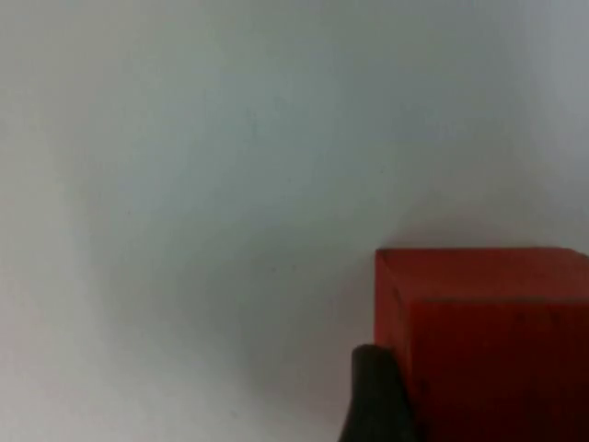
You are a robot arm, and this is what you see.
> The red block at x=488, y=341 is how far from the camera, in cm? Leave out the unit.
9.7
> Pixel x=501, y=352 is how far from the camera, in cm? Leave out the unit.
9.7
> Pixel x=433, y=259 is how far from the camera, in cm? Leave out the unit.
13.1
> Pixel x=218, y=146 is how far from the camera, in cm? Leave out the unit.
13.9
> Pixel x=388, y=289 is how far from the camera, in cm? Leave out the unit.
11.8
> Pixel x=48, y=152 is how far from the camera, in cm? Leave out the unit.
14.0
